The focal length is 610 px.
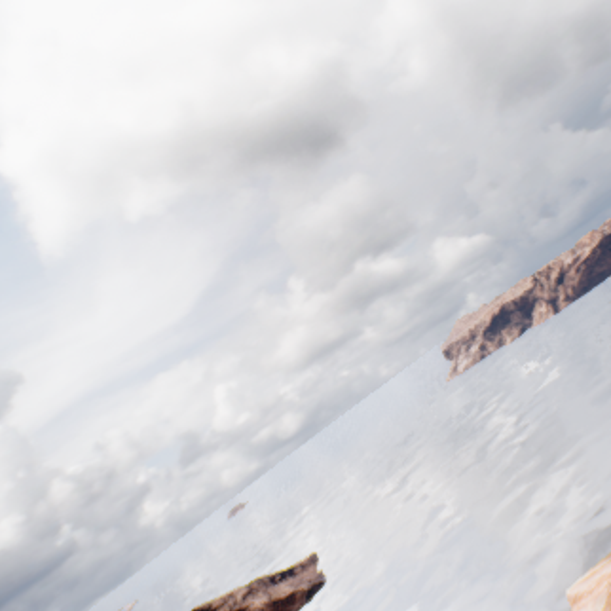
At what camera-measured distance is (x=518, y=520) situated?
240ft

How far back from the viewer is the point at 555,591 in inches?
2154

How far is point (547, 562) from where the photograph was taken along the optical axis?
60.0 m

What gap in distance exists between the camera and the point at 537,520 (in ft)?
228

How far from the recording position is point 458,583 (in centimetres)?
7025

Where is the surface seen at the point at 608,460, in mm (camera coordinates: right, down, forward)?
(36016, 17863, 70471)

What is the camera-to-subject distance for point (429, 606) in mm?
70441

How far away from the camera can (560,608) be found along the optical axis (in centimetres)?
5180

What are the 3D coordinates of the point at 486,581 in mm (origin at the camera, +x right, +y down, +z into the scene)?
(19593, 28606, 65671)

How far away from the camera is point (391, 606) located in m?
78.1

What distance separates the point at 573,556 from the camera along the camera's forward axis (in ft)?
188

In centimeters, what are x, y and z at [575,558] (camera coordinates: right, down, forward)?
(2547, 2315, 5683)
